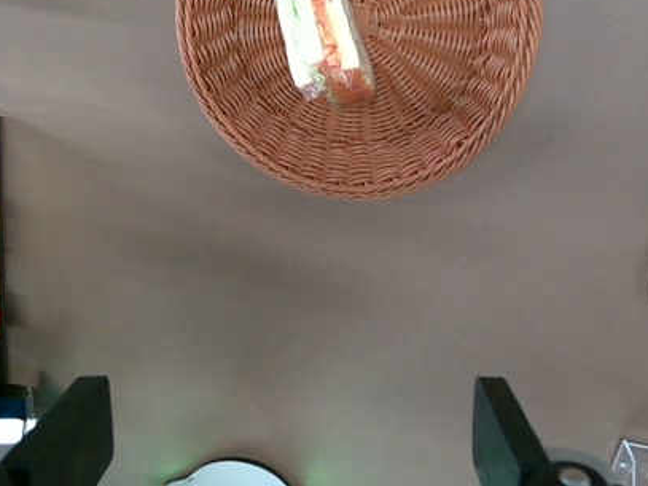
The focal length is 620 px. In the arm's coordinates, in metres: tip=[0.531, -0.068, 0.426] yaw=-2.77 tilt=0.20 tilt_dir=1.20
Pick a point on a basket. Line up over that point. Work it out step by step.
Basket: pixel (459, 7)
Going straight down, the gripper lands at: (388, 105)
Gap right in the image ≈ 0.059 m
Gap up in the image ≈ 0.084 m
Image right, in the arm's axes = (cos(yaw), sin(yaw)) = (cos(-2.77), sin(-2.77)) = (-0.932, -0.363)
Image up, in the arm's axes = (-sin(yaw), cos(yaw)) = (0.363, -0.932)
Move = gap right * image right + gap up * image up = 0.059 * (-0.932, -0.363) + 0.084 * (0.363, -0.932) = (-0.024, -0.100) m
Target = tip + move = (0.531, -0.068) + (-0.024, -0.100) = (0.507, -0.168) m
Distance to move = sqrt((-0.024)^2 + (-0.100)^2) = 0.103 m
Lined up already (within 0.02 m)? 0.103 >= 0.02, so no
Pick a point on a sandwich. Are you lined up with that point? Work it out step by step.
Sandwich: pixel (320, 19)
Going straight down, the gripper lands at: (388, 105)
Gap right in the image ≈ -0.045 m
Gap up in the image ≈ 0.079 m
Image right, in the arm's axes = (cos(yaw), sin(yaw)) = (cos(-2.77), sin(-2.77)) = (-0.932, -0.363)
Image up, in the arm's axes = (-sin(yaw), cos(yaw)) = (0.363, -0.932)
Move = gap right * image right + gap up * image up = -0.045 * (-0.932, -0.363) + 0.079 * (0.363, -0.932) = (0.071, -0.057) m
Target = tip + move = (0.531, -0.068) + (0.071, -0.057) = (0.602, -0.125) m
Distance to move = sqrt(0.071^2 + (-0.057)^2) = 0.091 m
Lined up (within 0.02 m)? 0.091 >= 0.02, so no
